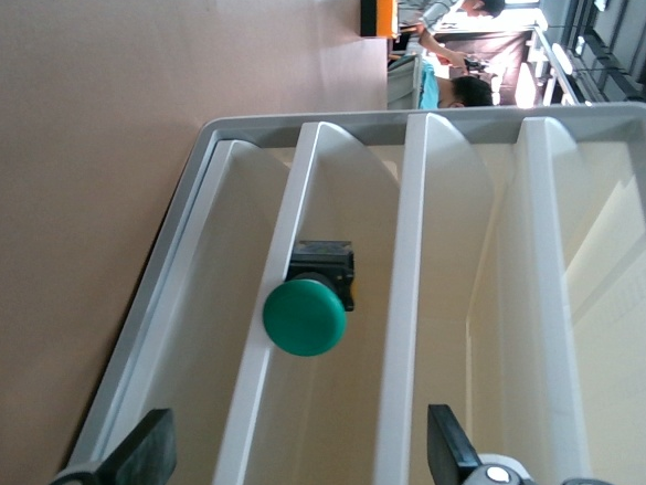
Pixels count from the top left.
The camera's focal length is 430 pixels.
Identify whichever of point x=498, y=154 and point x=278, y=266 lies farther from the camera.
A: point x=498, y=154
B: point x=278, y=266
Answer: A
Which has the larger depth value, point x=613, y=182 or point x=328, y=334?
A: point x=328, y=334
B: point x=613, y=182
Answer: B
Relative to point x=644, y=357, how far back does point x=355, y=72 sit?
A: 634mm
B: 944mm
C: 1405mm
Answer: A
Work out how far point x=476, y=178 is from the camera's viewpoint.
A: 543mm
B: 288mm
C: 153mm
D: 81mm
Answer: B
How far off is point x=278, y=266 from point x=644, y=357?
A: 194mm
B: 318mm
C: 118mm
Answer: A
Measure point x=613, y=182 to point x=355, y=72, straight line.
A: 407mm
B: 248mm
C: 1090mm
D: 666mm
Answer: D
